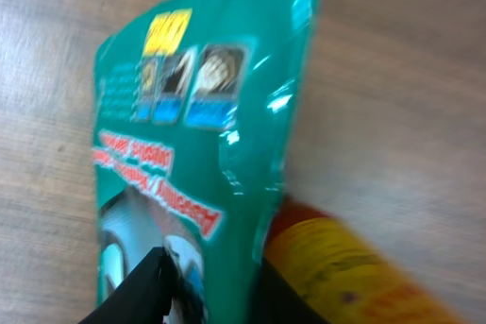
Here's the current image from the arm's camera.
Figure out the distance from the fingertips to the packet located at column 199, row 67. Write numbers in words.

six centimetres

